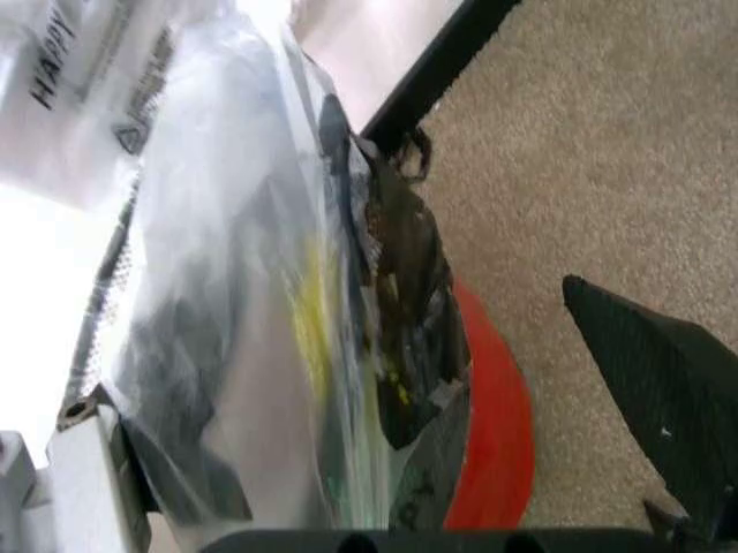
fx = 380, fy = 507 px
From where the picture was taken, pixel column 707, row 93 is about 0.306 m away.
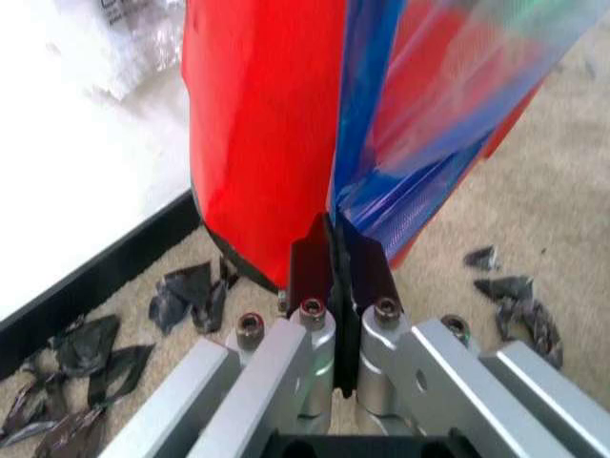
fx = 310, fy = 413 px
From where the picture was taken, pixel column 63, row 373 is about 0.352 m away.
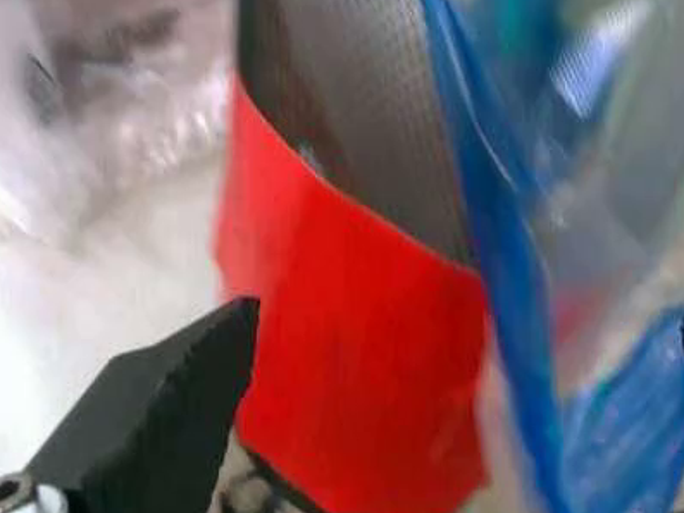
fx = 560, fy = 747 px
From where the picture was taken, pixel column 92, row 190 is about 0.394 m away.
